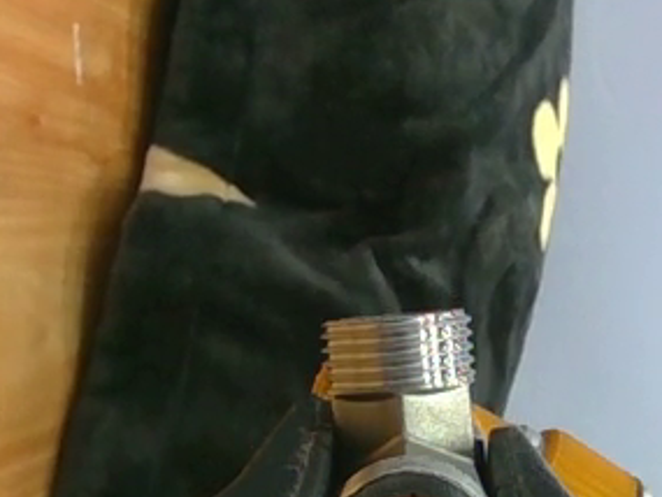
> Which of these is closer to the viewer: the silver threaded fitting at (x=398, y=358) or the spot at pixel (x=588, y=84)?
the silver threaded fitting at (x=398, y=358)
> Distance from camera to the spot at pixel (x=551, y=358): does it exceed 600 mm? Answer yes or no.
yes
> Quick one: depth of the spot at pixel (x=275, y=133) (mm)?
~512 mm
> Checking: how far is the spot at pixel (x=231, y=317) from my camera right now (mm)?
~464 mm
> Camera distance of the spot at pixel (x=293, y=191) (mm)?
~512 mm
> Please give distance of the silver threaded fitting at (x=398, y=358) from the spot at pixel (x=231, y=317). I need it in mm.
~335 mm
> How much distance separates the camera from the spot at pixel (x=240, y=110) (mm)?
~514 mm
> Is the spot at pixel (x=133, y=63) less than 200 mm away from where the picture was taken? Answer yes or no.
no
